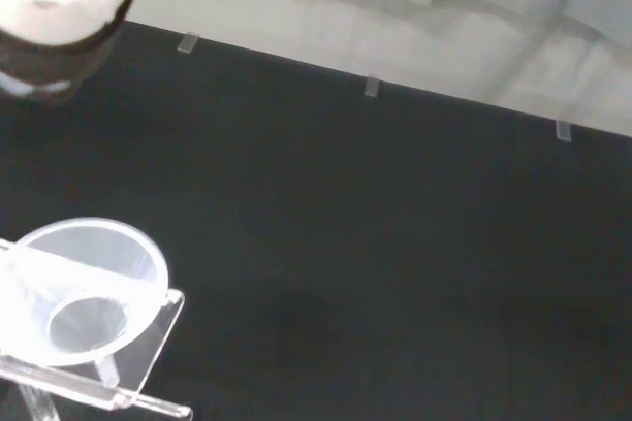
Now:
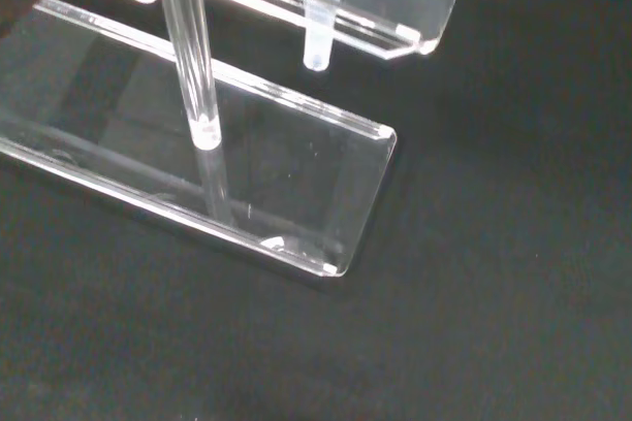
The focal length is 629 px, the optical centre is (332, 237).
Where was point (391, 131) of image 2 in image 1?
[189, 410]
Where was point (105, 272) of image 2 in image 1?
out of view
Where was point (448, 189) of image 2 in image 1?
out of view
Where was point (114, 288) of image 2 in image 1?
out of view
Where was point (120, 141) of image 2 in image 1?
out of view
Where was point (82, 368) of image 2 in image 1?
out of view
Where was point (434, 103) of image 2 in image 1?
[223, 383]
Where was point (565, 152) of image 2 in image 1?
[316, 408]
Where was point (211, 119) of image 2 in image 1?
[52, 418]
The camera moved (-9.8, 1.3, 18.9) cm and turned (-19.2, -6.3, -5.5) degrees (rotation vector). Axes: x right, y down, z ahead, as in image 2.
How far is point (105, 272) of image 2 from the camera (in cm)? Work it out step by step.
In image 1: out of view, so can't triangulate
Estimated depth ≈ 32.8 cm
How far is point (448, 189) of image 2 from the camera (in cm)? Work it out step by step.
In image 1: out of view, so can't triangulate
Estimated depth ≈ 36.7 cm
